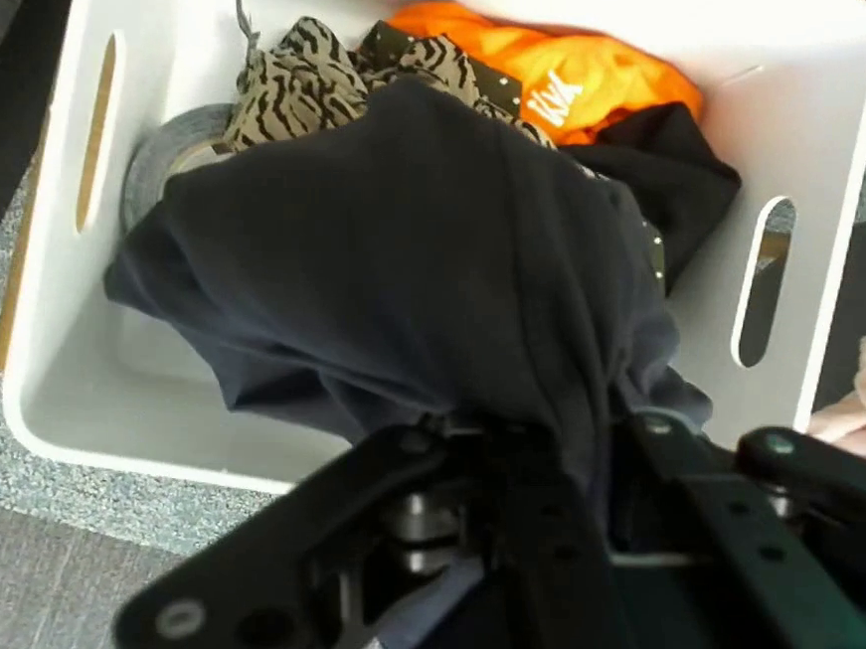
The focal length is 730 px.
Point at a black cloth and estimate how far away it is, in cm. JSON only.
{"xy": [651, 153], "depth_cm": 44.9}
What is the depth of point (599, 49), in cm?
44.5
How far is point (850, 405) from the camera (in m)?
0.53
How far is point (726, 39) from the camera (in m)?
0.42
